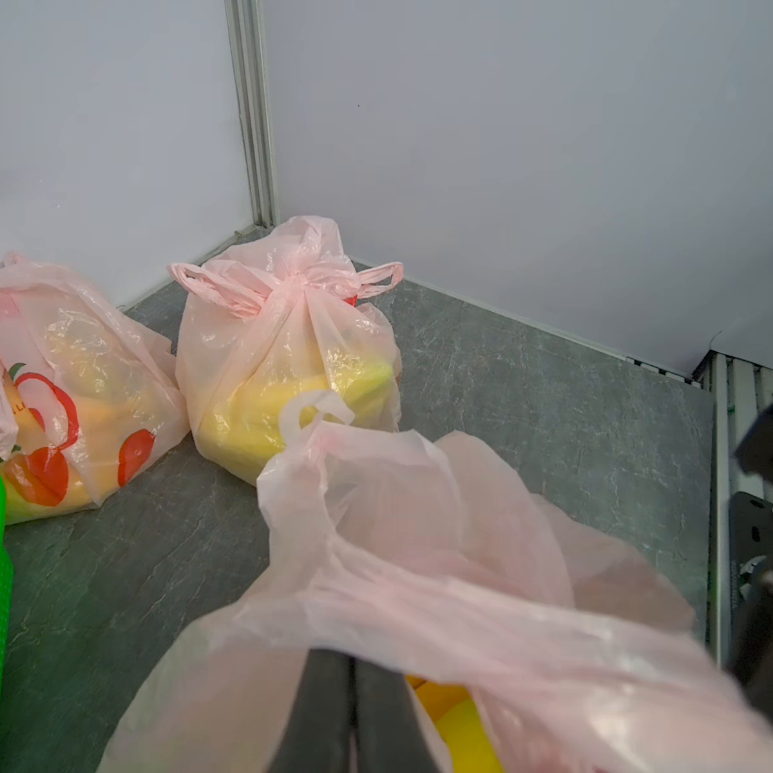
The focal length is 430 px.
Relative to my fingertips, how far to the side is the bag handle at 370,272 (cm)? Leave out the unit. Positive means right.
3.5

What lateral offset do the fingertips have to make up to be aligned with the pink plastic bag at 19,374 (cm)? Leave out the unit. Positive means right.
-25.7

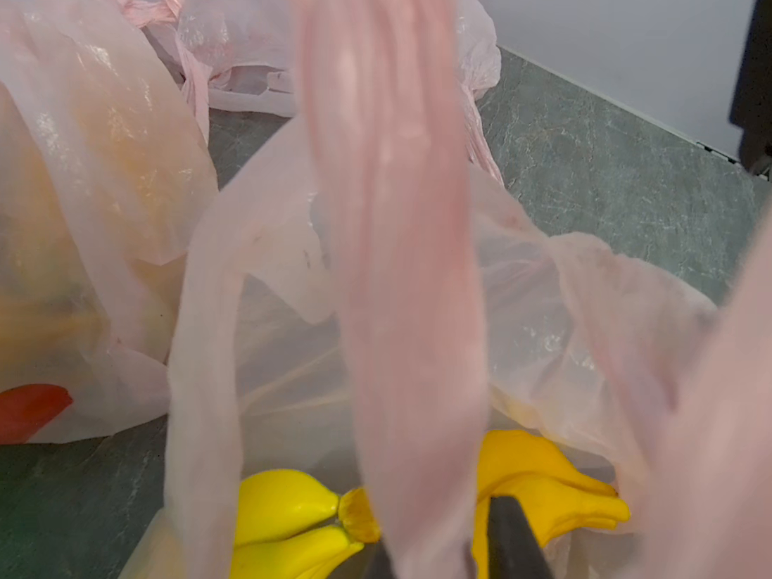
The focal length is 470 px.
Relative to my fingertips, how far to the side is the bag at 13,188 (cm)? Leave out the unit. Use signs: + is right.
-19.8

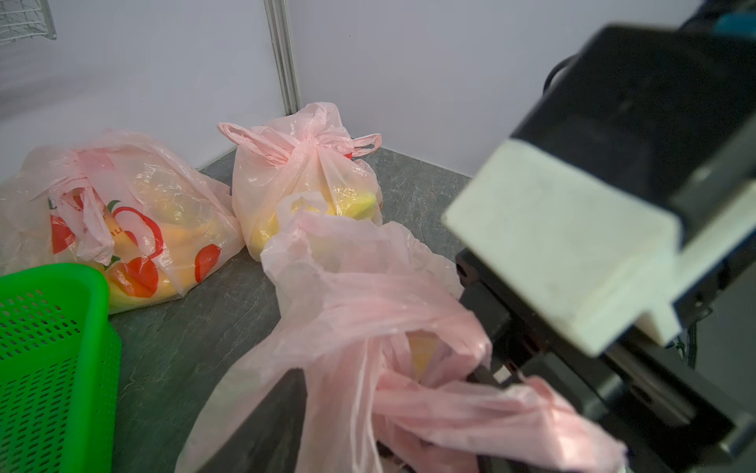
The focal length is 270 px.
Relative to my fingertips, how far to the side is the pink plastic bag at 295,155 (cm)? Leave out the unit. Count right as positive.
-11.2

